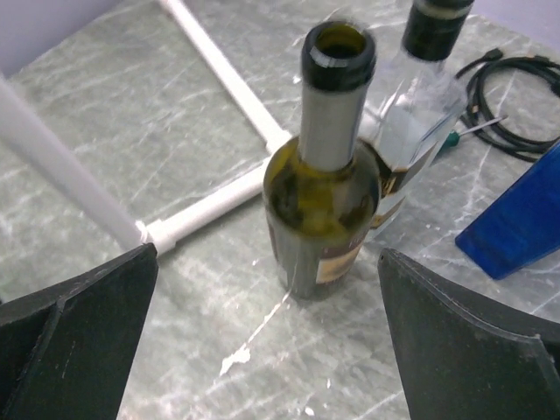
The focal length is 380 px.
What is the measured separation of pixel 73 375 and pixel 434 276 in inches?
3.93

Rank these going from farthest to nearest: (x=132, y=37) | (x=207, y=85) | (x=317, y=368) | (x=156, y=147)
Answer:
(x=132, y=37) → (x=207, y=85) → (x=156, y=147) → (x=317, y=368)

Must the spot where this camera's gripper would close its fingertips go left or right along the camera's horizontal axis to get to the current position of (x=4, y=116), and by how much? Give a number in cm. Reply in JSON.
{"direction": "left", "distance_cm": 14.1}

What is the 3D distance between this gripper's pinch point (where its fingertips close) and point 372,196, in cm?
9.8

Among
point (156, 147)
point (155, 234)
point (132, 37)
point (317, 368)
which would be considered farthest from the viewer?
point (132, 37)

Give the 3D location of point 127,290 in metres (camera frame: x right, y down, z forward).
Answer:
(-0.049, 0.026, 0.122)

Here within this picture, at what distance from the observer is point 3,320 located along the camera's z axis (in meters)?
0.076

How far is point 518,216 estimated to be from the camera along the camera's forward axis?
31.2 centimetres

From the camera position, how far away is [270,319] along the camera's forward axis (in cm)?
38.2

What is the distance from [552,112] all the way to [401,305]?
495 mm

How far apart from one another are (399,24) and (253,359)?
50.0 cm

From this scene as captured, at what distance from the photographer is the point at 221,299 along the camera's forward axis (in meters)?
0.392

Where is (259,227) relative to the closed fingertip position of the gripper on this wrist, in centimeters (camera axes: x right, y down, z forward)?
(-1.8, 0.1, 27.6)

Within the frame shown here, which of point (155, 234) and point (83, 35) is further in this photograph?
point (83, 35)

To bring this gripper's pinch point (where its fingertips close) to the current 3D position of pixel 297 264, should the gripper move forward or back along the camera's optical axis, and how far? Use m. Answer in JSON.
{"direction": "forward", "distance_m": 0.132}

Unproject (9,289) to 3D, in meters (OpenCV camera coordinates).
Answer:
(-0.291, 0.085, 0.405)

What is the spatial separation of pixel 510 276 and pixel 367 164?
27.4cm

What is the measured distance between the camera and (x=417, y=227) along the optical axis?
1.371 ft

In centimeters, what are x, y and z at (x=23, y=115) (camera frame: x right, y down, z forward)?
(-14.2, -5.2, 20.8)

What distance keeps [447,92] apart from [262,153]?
0.261 meters

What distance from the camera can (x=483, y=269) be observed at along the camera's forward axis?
39.3 centimetres

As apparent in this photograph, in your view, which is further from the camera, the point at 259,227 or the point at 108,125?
the point at 108,125

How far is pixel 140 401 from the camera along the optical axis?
0.355m

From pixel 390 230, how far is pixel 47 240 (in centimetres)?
38.5

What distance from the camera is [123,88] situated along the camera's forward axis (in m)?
0.520

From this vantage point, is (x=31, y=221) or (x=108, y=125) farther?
(x=108, y=125)

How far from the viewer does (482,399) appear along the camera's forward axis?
73 millimetres
